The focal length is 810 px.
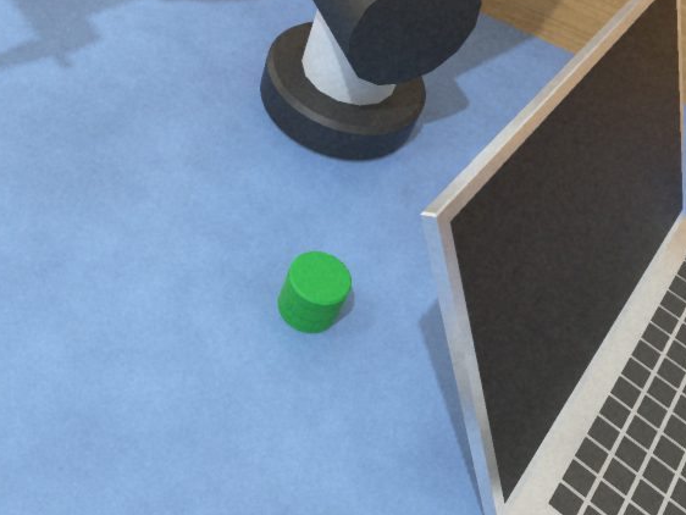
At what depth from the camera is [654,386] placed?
54.1 centimetres

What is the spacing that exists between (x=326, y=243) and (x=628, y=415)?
218 millimetres

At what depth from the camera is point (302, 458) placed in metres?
0.458

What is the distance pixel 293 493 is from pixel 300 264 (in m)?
0.131

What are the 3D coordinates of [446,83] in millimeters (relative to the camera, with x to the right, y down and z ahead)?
(87, -148, 690)

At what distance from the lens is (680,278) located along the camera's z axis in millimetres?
607

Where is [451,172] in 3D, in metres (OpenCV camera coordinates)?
(0.083, -0.065, 0.627)

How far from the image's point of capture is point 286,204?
56.3 cm

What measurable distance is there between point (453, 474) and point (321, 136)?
0.248 metres

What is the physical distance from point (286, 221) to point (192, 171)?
0.244 feet

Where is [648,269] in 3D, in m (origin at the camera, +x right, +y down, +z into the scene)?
(0.219, 0.008, 0.598)

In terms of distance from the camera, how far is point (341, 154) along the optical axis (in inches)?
23.39

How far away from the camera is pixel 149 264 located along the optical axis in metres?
0.503

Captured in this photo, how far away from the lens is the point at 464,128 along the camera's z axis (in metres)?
0.662

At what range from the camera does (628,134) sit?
51.9 centimetres

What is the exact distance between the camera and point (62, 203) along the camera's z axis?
0.512 metres
